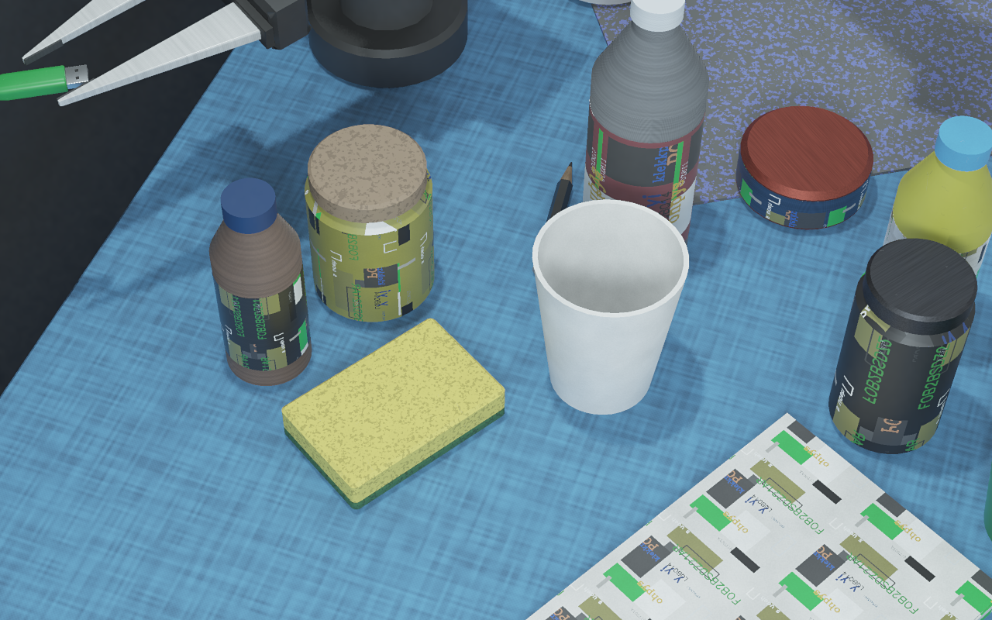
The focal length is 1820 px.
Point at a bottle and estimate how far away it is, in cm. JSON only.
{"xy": [648, 115], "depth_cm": 103.5}
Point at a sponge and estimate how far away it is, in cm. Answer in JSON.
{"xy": [393, 412], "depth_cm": 104.4}
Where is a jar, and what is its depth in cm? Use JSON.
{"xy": [370, 222], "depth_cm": 104.6}
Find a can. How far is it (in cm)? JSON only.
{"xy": [804, 167], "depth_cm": 115.4}
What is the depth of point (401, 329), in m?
1.115
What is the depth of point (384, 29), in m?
1.236
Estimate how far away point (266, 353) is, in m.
1.062
